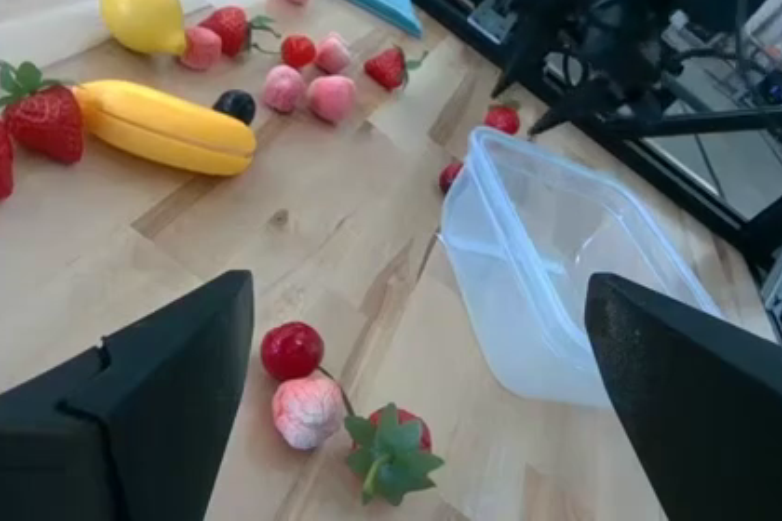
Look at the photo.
To retreat from the yellow-orange banana, should a gripper at the image's centre head right or left in the picture? Format: JSON
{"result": "right"}
Would a person facing the camera need to reach to their left to get the yellow-orange banana? Format: JSON
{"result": "no"}
